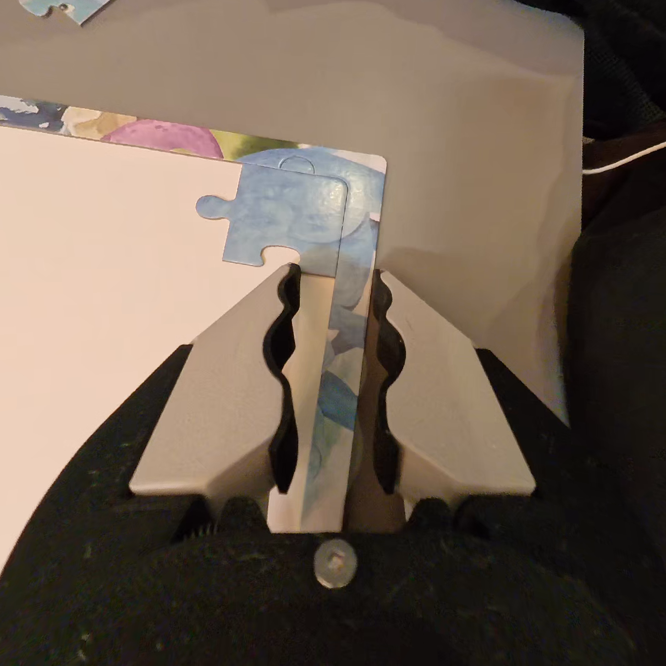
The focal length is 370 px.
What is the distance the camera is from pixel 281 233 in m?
0.155

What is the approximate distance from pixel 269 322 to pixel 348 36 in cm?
15.9

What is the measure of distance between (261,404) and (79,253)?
0.121 meters

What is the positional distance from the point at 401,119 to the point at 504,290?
9.2cm

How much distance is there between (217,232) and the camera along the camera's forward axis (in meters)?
0.153

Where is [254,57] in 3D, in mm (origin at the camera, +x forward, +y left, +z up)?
(167, 37, 131)

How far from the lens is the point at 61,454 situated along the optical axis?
0.138m

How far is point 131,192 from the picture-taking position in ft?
0.507

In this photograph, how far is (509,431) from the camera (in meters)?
0.074

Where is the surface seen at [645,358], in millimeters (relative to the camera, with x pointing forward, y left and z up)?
(119, -102, -8)

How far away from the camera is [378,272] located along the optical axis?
151 mm

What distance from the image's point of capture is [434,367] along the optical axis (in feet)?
0.292

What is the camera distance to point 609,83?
0.643 feet

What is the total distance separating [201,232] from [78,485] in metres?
0.111

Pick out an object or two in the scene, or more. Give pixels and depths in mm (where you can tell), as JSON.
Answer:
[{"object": "puzzle tray", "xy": [45, 300], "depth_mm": 147}, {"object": "white cable", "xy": [664, 144]}]

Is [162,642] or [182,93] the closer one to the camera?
[162,642]
